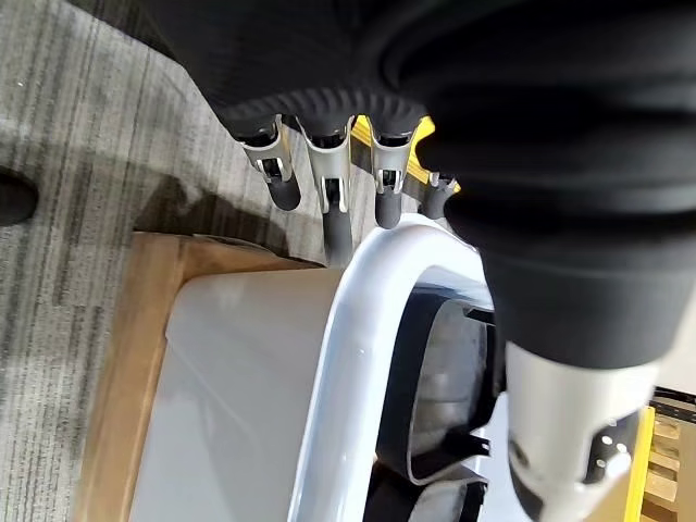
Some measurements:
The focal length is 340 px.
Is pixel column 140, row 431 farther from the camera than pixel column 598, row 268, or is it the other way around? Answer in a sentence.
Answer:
Pixel column 140, row 431 is the farther one.
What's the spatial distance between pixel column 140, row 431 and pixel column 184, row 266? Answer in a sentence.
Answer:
I get 19 cm.
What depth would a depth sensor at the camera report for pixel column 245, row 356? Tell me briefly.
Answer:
Roughly 24 cm.
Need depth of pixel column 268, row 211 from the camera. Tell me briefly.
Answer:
Close to 72 cm.
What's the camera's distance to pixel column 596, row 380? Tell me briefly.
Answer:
About 6 cm from the camera.
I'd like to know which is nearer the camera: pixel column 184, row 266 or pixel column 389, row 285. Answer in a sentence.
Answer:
Pixel column 389, row 285 is in front.
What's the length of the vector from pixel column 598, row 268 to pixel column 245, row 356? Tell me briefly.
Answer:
approx 23 cm
